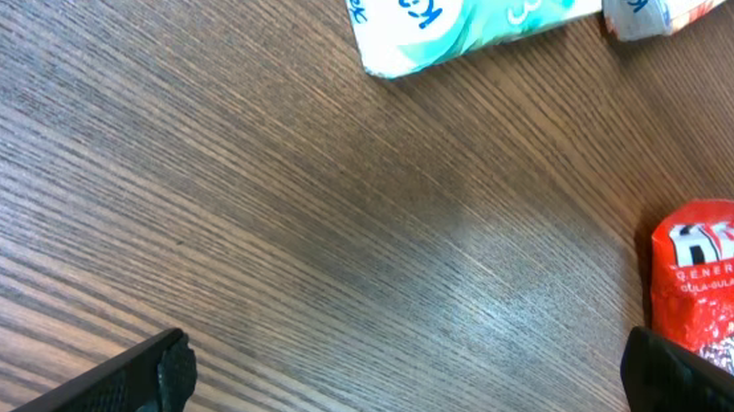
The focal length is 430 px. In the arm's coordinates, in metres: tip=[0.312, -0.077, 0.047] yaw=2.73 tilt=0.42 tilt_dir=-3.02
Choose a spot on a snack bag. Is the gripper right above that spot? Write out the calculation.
Snack bag: pixel (733, 310)
Where the gripper would land: (343, 255)
Error right in the image ≈ 0.158 m
Error up in the image ≈ -0.034 m
Image right, in the arm's axes = (cos(yaw), sin(yaw)) = (cos(2.73), sin(2.73)) = (-0.916, 0.400)
Image up, in the arm's axes = (-sin(yaw), cos(yaw)) = (-0.400, -0.916)
Move = error right * image right + error up * image up = 0.158 * (-0.916, 0.400) + (-0.034) * (-0.400, -0.916) = (-0.131, 0.094) m
Goal = tip + move = (0.312, -0.077) + (-0.131, 0.094) = (0.181, 0.017) m
Length of the move = sqrt((-0.131)^2 + 0.094^2) = 0.161 m
Lined up (within 0.02 m)? 0.161 >= 0.02, so no
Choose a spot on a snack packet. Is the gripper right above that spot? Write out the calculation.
Snack packet: pixel (436, 8)
Where the gripper would land: (343, 255)
Error right in the image ≈ 0.018 m
Error up in the image ≈ 0.076 m
Image right, in the arm's axes = (cos(yaw), sin(yaw)) = (cos(2.73), sin(2.73)) = (-0.916, 0.400)
Image up, in the arm's axes = (-sin(yaw), cos(yaw)) = (-0.400, -0.916)
Move = error right * image right + error up * image up = 0.018 * (-0.916, 0.400) + 0.076 * (-0.400, -0.916) = (-0.047, -0.062) m
Goal = tip + move = (0.312, -0.077) + (-0.047, -0.062) = (0.265, -0.139) m
Length of the move = sqrt((-0.047)^2 + (-0.062)^2) = 0.078 m
Lined up (within 0.02 m)? 0.078 >= 0.02, so no
